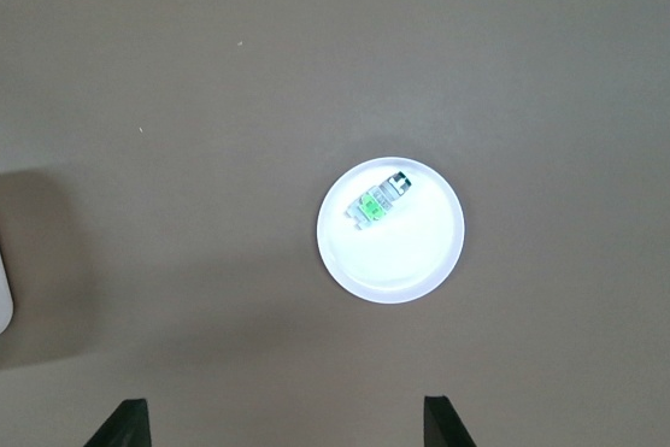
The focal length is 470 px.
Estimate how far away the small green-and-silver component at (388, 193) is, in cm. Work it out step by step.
Actual size ≈ 7.9 cm
Opposite edges: (356, 218), (408, 179)
Size in pixels = √((408 − 356)² + (218 − 179)²) = 65 px
Depth = focal length × actual size ÷ size in pixels = 470 × 7.9 ÷ 65 = 57.1 cm
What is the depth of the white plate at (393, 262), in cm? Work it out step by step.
Actual size ≈ 18.5 cm
Opposite edges: (317, 230), (464, 230)
Size in pixels = 464 − 317 = 147 px
Depth = focal length × actual size ÷ size in pixels = 470 × 18.5 ÷ 147 = 59.1 cm
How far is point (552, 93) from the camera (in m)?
0.575
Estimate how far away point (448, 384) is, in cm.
62.1
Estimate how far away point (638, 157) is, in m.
0.581
